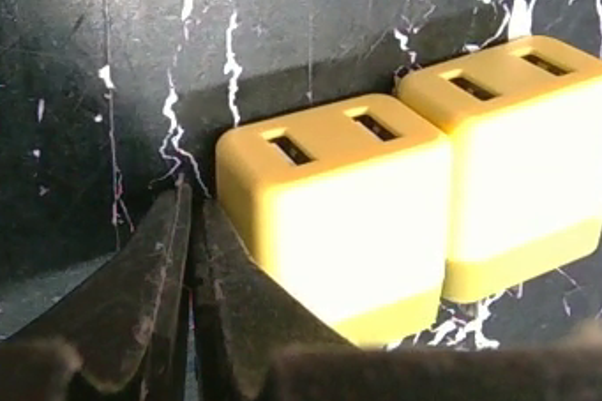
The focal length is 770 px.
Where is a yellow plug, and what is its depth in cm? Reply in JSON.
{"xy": [523, 98], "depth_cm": 14.2}
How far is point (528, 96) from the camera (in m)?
0.143
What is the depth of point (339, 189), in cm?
13.0
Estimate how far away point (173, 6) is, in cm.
13.1
